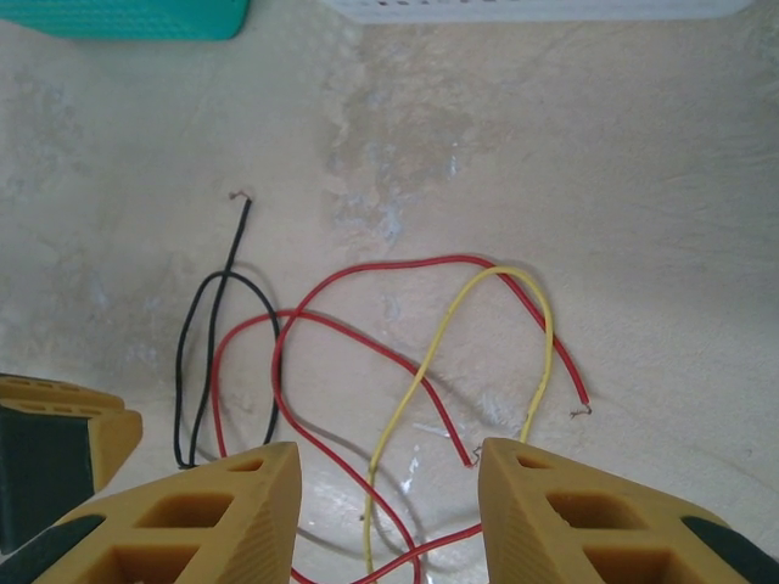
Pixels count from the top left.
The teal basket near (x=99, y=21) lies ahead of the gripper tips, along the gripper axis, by 28 cm.
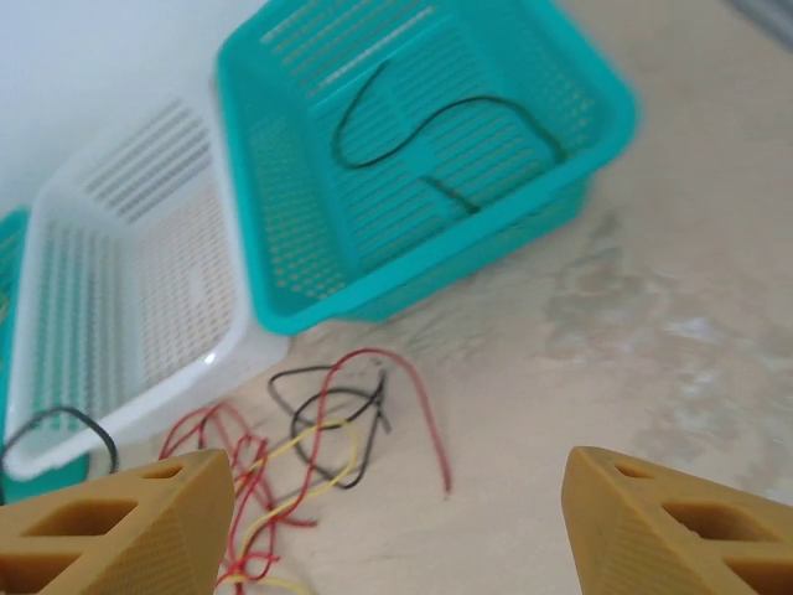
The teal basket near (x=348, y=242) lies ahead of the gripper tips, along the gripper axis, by 35 cm.
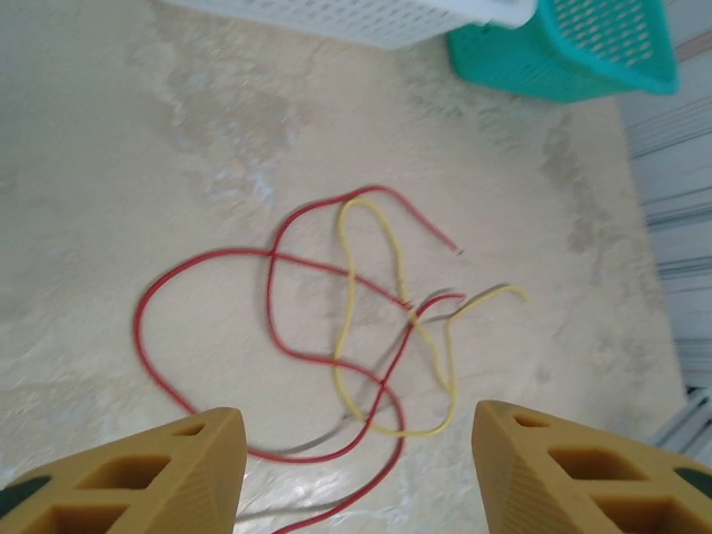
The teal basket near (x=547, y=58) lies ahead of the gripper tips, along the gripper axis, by 30 cm.
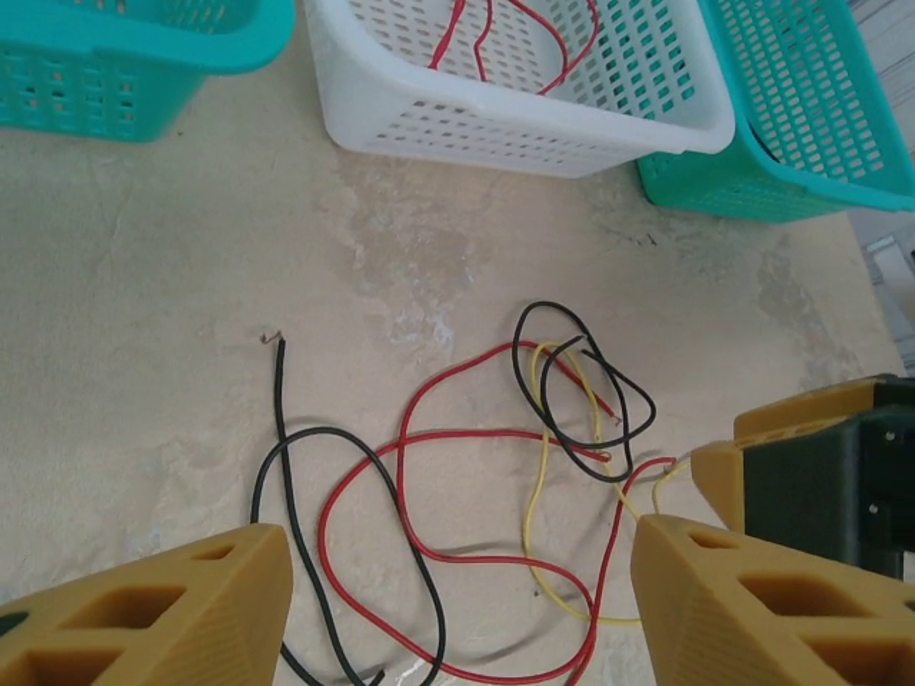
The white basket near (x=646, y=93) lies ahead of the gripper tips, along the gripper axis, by 34 cm.
